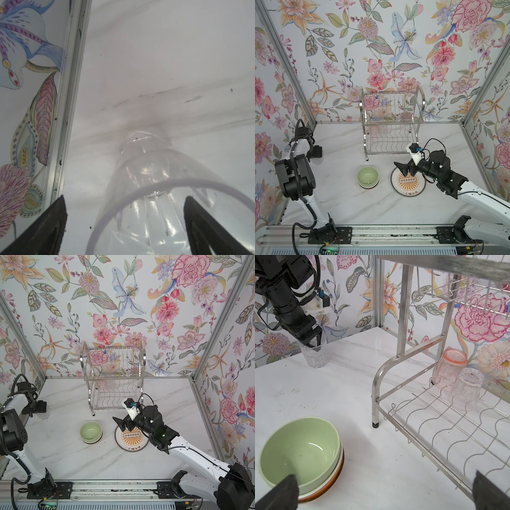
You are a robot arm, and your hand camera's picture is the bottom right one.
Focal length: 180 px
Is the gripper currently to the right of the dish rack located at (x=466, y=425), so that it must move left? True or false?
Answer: false
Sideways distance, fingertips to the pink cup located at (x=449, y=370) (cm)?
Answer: Close to 15.7 cm right.
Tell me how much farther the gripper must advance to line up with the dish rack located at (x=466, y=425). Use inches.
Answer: 11.0 in ahead.
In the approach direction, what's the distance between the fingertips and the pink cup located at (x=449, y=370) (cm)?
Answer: About 31.7 cm, forward only.
